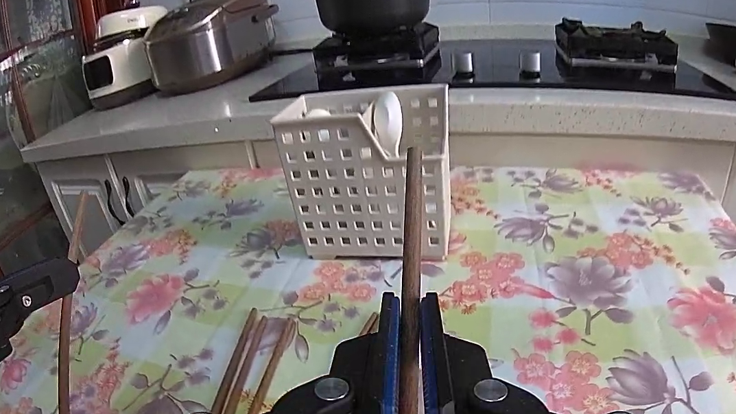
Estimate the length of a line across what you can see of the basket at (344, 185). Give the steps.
Actual size ≈ 16.1 cm
Edges: (359, 91), (362, 257)
Size in pixels = √((362 − 359)² + (257 − 91)²) = 166 px
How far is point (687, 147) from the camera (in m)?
0.483
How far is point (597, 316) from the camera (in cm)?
30.8
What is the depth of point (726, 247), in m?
0.352
